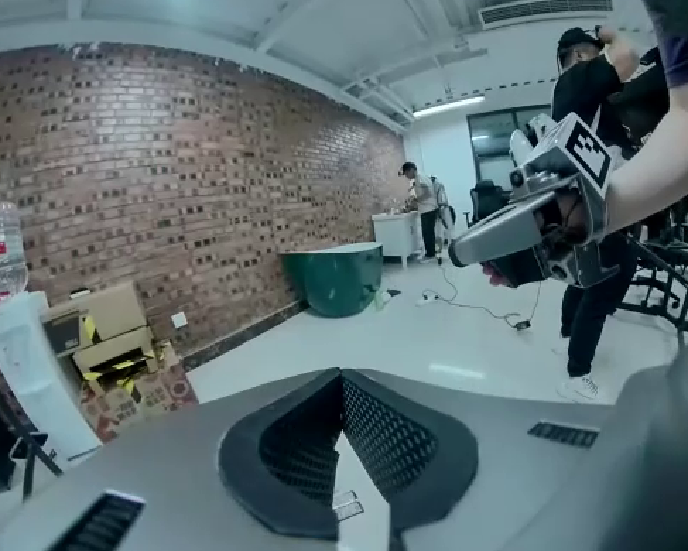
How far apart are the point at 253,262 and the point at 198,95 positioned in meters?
1.423

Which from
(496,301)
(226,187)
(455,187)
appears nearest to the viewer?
(226,187)

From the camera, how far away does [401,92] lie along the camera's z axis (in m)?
2.796

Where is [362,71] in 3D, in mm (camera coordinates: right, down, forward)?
(255, -2711, 2108)

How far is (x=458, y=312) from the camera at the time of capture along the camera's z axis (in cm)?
165.9

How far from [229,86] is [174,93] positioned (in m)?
0.494

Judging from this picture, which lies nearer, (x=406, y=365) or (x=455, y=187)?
(x=406, y=365)

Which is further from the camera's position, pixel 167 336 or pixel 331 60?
pixel 331 60

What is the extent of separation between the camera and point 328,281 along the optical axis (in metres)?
1.692

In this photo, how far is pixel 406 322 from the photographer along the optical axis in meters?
1.677

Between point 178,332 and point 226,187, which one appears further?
point 226,187

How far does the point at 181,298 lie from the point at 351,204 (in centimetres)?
219.8

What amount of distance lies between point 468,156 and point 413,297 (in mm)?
3506

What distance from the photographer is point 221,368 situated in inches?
52.35

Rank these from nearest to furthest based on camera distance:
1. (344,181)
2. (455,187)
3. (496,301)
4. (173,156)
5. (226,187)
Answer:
1. (173,156)
2. (226,187)
3. (496,301)
4. (344,181)
5. (455,187)

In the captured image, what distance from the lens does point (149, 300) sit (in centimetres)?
108.1

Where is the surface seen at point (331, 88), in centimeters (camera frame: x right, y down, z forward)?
(-16.5, -247.3, 221.2)

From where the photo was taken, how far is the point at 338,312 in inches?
73.49

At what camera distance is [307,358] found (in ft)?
4.605

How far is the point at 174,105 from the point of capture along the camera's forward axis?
0.981 m

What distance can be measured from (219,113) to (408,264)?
304.7cm

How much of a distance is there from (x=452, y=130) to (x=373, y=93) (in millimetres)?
2141

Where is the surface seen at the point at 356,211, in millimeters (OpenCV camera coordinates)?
(175, -880, 2816)
